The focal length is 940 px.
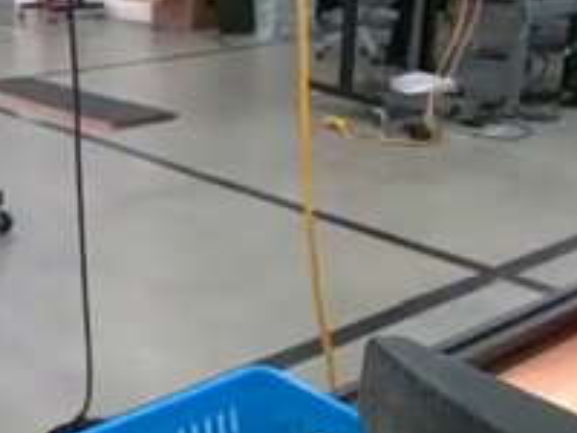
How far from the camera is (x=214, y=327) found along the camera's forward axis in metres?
1.965

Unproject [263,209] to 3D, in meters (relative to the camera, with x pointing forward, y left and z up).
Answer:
(2.638, 0.077, 0.020)

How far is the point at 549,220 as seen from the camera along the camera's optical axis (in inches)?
107.42

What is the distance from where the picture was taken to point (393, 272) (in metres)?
2.336

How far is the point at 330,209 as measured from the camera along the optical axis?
2.702 metres

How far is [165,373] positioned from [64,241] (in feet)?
2.364

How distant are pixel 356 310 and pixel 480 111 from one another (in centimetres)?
180.0

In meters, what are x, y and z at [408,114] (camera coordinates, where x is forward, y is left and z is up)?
(3.607, -0.407, 0.372)

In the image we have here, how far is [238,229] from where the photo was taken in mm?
2484

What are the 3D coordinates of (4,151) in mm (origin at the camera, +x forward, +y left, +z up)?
(2973, 928, 215)

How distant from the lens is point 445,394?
0.309 feet

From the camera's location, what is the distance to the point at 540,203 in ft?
9.355

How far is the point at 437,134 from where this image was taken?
3486 mm

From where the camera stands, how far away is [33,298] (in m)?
2.044
